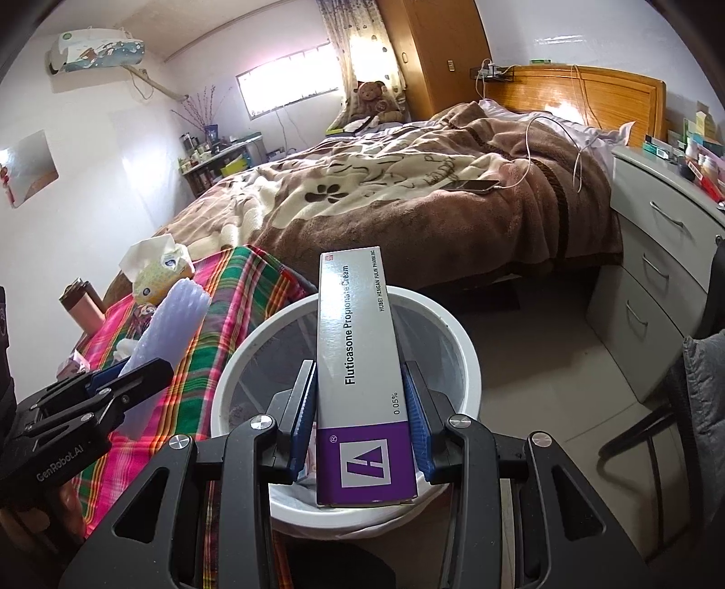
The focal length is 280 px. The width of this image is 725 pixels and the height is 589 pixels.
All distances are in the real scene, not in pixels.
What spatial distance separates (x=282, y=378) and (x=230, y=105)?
9.345ft

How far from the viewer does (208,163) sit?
2.124 metres

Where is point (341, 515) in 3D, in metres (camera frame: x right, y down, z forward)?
(-0.009, 0.133, 0.136)

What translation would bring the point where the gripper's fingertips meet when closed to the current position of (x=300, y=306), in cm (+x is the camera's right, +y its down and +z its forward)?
(-6.2, -3.1, 17.8)

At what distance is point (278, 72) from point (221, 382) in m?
2.803

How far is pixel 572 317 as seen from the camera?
0.727m

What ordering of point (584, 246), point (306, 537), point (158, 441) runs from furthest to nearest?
point (584, 246)
point (158, 441)
point (306, 537)

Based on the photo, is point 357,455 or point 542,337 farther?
point 542,337

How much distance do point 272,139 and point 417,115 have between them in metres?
1.379

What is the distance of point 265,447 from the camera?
0.231 ft

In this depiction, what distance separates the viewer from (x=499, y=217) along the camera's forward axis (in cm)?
51.5

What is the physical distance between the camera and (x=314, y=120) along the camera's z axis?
2.225 metres

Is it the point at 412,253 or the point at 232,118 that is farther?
the point at 232,118

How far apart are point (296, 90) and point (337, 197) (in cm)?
215.8

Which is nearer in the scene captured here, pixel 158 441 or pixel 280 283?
pixel 158 441

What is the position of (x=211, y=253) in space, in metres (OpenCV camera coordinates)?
(-0.394, -0.132, 0.689)

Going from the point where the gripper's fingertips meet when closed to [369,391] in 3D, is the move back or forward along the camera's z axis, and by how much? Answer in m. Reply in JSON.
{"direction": "back", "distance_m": 0.026}

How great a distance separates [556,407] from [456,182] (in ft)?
2.131

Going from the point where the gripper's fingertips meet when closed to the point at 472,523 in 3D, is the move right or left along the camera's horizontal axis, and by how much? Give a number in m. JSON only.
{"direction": "right", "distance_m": 0.024}

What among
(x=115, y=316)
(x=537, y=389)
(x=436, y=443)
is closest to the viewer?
(x=436, y=443)

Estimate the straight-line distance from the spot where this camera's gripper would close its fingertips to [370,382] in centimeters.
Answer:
2.5

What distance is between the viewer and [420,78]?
4.814 ft

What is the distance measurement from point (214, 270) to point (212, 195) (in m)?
1.087

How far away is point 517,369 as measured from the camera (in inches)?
26.67

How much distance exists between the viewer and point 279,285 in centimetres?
53.3

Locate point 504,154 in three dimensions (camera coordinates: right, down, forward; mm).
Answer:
(505, -496, 755)

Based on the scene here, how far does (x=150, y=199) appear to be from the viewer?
1.621 metres
